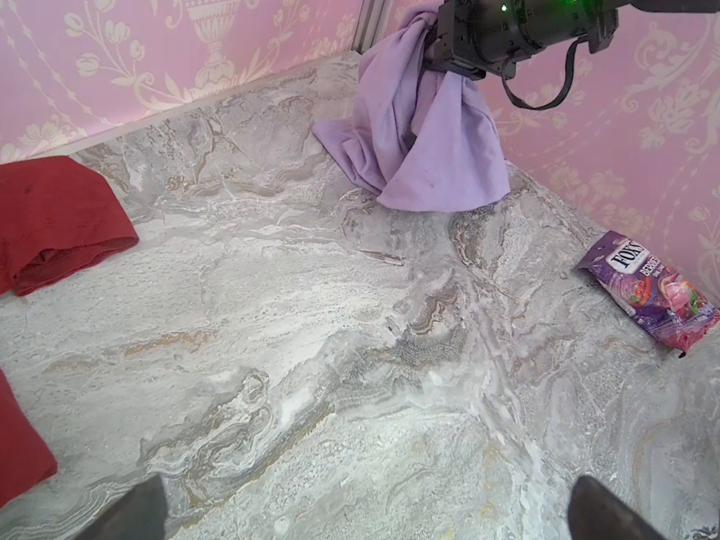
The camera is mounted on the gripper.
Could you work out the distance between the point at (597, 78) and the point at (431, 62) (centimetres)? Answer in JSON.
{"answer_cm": 30.7}
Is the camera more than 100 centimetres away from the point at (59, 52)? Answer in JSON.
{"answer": false}
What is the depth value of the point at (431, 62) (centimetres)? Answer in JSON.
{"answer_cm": 43.6}
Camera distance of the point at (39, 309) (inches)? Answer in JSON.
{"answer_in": 13.4}
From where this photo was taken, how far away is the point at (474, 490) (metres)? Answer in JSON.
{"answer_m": 0.346}
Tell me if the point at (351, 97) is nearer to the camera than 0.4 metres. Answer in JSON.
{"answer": false}
